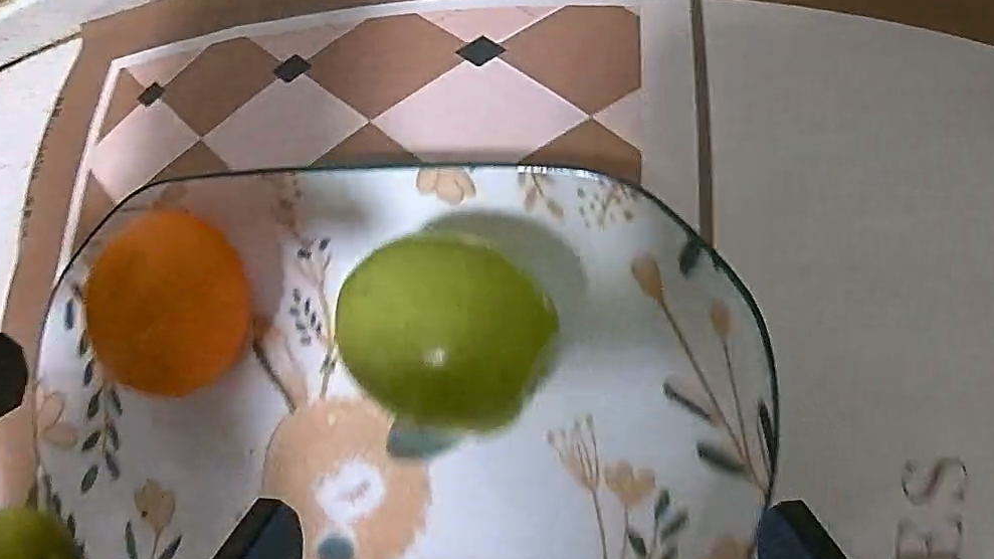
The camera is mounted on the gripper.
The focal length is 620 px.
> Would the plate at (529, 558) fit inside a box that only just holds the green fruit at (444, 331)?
No
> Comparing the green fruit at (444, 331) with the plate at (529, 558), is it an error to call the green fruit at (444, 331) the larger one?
Yes
